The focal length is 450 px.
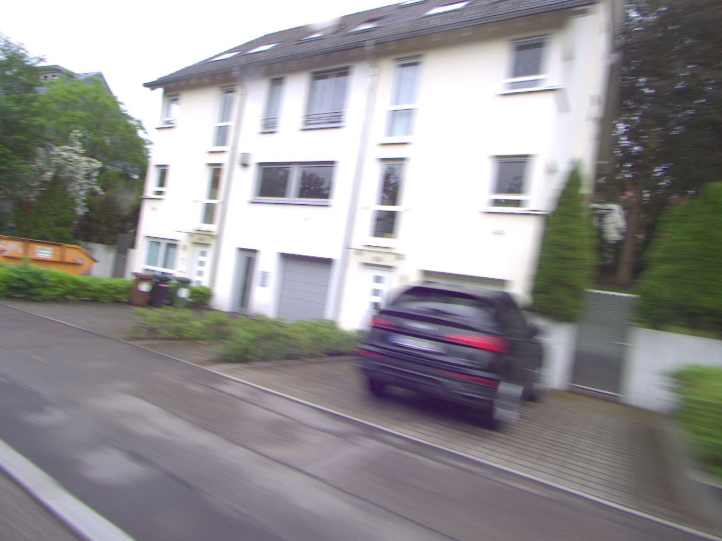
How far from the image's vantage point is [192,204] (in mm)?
16424

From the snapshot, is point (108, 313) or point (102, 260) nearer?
point (108, 313)

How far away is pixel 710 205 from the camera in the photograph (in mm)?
8679

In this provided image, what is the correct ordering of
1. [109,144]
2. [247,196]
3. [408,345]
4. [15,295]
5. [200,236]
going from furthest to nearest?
[109,144], [200,236], [247,196], [15,295], [408,345]

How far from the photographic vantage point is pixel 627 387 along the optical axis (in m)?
9.04

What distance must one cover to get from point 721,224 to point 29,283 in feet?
47.8

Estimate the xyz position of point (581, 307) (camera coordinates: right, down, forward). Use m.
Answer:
(4.59, 0.75, 9.47)

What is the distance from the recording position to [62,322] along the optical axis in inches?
314

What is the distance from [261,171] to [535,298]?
31.5ft

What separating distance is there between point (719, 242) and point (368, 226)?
7565mm

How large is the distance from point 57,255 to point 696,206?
1792 centimetres

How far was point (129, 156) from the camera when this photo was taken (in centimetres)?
2649

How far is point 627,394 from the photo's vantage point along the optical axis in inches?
356

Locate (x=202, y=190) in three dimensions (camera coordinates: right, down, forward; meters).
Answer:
(-5.85, -2.81, 16.21)

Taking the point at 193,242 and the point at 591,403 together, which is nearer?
the point at 591,403

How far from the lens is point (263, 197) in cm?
1656

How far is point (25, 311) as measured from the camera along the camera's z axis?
868 cm

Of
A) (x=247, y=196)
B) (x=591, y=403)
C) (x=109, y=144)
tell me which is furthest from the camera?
(x=109, y=144)

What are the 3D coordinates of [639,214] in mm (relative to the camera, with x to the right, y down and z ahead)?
(15427, -2995, 25510)

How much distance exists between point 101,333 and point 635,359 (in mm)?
10041

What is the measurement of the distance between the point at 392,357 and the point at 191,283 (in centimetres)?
1022

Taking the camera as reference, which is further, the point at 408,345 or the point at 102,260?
the point at 102,260

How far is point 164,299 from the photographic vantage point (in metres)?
13.1
